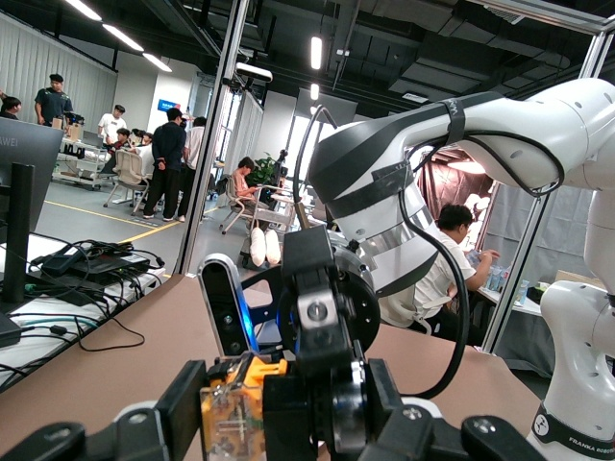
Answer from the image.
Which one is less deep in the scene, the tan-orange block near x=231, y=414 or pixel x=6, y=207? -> the tan-orange block near x=231, y=414
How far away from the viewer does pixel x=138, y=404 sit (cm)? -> around 67 cm
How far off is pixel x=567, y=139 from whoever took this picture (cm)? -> around 40 cm
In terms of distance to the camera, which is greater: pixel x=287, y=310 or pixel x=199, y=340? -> pixel x=199, y=340
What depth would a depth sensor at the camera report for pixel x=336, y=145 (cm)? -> around 39 cm
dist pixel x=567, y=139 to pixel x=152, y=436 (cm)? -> around 47 cm
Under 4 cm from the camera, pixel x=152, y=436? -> nope
